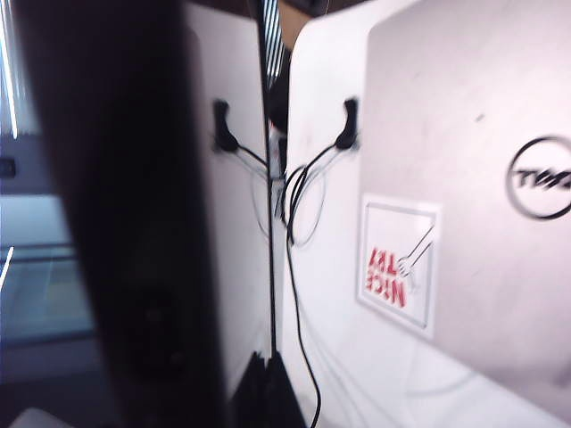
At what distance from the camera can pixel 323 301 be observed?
1.481 feet

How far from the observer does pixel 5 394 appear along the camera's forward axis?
6.888 ft

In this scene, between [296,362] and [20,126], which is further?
[20,126]

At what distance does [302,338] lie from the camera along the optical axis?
505mm

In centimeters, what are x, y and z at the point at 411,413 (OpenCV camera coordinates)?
(9.4, 15.6, 31.8)

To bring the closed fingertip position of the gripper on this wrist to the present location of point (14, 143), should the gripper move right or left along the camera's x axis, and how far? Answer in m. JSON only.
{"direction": "left", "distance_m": 1.481}

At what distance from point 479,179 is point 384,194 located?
0.288 feet

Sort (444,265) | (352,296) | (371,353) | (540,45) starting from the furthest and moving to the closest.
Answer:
(352,296)
(371,353)
(444,265)
(540,45)

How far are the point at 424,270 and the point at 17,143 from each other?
8.262 ft

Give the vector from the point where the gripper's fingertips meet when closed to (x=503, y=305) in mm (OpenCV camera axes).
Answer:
(124, 13, 124)

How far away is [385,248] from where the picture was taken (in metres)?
0.313

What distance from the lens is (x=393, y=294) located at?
30.6 cm

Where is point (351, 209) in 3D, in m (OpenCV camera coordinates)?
(0.059, -0.003, 0.398)

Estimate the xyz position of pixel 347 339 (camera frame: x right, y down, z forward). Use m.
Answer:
(0.057, 0.127, 0.406)

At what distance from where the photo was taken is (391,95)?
0.991 ft

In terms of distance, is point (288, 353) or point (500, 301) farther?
point (288, 353)

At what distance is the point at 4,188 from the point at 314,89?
241.5cm

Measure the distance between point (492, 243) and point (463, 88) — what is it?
92 millimetres

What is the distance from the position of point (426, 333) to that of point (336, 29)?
0.305 meters

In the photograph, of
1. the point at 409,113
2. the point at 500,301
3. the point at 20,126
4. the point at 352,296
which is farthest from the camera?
the point at 20,126

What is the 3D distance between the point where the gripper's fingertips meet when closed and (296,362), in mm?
451

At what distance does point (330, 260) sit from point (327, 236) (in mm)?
26

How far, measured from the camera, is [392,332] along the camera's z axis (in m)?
0.340

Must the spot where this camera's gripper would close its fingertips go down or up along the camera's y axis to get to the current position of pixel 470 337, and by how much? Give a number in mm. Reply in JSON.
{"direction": "down", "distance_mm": 37}

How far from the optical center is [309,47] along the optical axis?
1.550 feet

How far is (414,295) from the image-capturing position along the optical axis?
28.5cm
